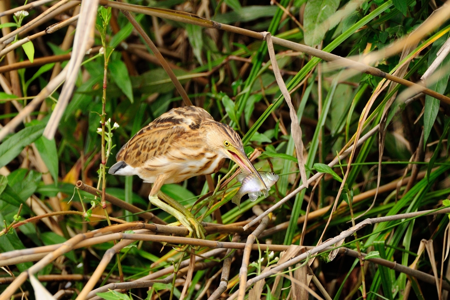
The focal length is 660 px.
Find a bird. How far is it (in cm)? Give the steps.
Location: (181, 155)
Edge pixels: (109, 173), (240, 138)
Size in pixels = sqrt((240 - 109)**2 + (173 - 138)**2) = 136 px
Actual size ~ 16.5 cm
Distance from the camera = focal length * actual size / size in pixels = 660 * 16.5 / 136 = 80.1 cm
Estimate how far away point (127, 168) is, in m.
0.845
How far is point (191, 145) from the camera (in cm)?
79.3
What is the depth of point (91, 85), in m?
0.982
